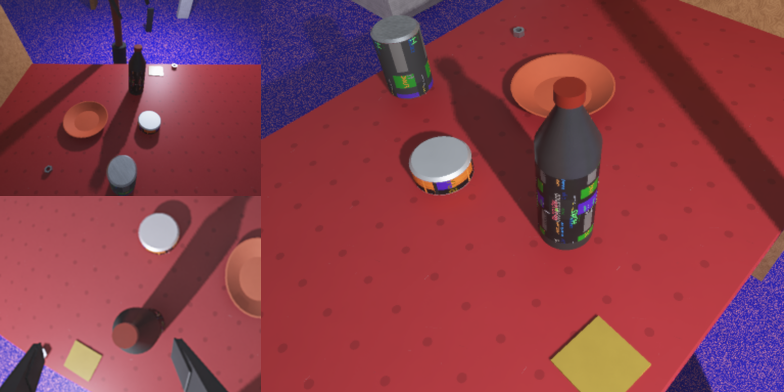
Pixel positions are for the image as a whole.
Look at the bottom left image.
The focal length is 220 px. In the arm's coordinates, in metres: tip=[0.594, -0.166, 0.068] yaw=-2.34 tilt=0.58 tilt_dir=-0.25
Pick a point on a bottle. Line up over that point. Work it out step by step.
Bottle: at (144, 325)
Spot straight below the gripper: (143, 331)
Offset right in the picture ~ 0.001 m
Offset up in the picture ~ 0.008 m
Picture right, in the arm's axes = (cos(yaw), sin(yaw)) = (cos(-2.34), sin(-2.34)) = (-0.696, -0.718)
Picture up, in the arm's axes = (-sin(yaw), cos(yaw)) = (0.718, -0.696)
Move = offset right * picture right + offset up * picture up = 0.001 * (-0.696, -0.718) + 0.008 * (0.718, -0.696) = (0.005, -0.006) m
New position = tip + move = (0.594, -0.166) + (0.005, -0.006) = (0.599, -0.172) m
Length of the move = sqrt(0.005**2 + (-0.006)**2) = 0.008 m
Lined up before moving (within 0.02 m)? 0.008 < 0.02, so yes
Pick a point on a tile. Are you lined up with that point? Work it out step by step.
Tile: at (82, 360)
Spot straight below the gripper: (143, 331)
Offset right in the picture ~ -0.168 m
Offset up in the picture ~ -0.082 m
Picture right, in the arm's axes = (cos(yaw), sin(yaw)) = (cos(-2.34), sin(-2.34)) = (-0.696, -0.718)
Picture up, in the arm's axes = (-sin(yaw), cos(yaw)) = (0.718, -0.696)
Move = offset right * picture right + offset up * picture up = -0.168 * (-0.696, -0.718) + (-0.082) * (0.718, -0.696) = (0.058, 0.178) m
New position = tip + move = (0.594, -0.166) + (0.058, 0.178) = (0.652, 0.012) m
Length of the move = sqrt(0.058**2 + 0.178**2) = 0.187 m
Lined up (within 0.02 m)? 0.187 >= 0.02, so no
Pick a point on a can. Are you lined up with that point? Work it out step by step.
Can: at (159, 233)
Spot straight below the gripper: (143, 331)
Offset right in the picture ~ 0.021 m
Offset up in the picture ~ 0.179 m
Picture right, in the arm's axes = (cos(yaw), sin(yaw)) = (cos(-2.34), sin(-2.34)) = (-0.696, -0.718)
Picture up, in the arm's axes = (-sin(yaw), cos(yaw)) = (0.718, -0.696)
Move = offset right * picture right + offset up * picture up = 0.021 * (-0.696, -0.718) + 0.179 * (0.718, -0.696) = (0.114, -0.140) m
New position = tip + move = (0.594, -0.166) + (0.114, -0.140) = (0.708, -0.306) m
Length of the move = sqrt(0.114**2 + (-0.140)**2) = 0.181 m
Lined up (within 0.02 m)? 0.181 >= 0.02, so no
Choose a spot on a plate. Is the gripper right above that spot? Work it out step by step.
Plate: at (260, 278)
Spot straight below the gripper: (143, 331)
Offset right in the picture ~ 0.230 m
Offset up in the picture ~ 0.075 m
Picture right, in the arm's axes = (cos(yaw), sin(yaw)) = (cos(-2.34), sin(-2.34)) = (-0.696, -0.718)
Picture up, in the arm's axes = (-sin(yaw), cos(yaw)) = (0.718, -0.696)
Move = offset right * picture right + offset up * picture up = 0.230 * (-0.696, -0.718) + 0.075 * (0.718, -0.696) = (-0.106, -0.217) m
New position = tip + move = (0.594, -0.166) + (-0.106, -0.217) = (0.488, -0.383) m
Length of the move = sqrt((-0.106)**2 + (-0.217)**2) = 0.242 m
Lined up (within 0.02 m)? 0.242 >= 0.02, so no
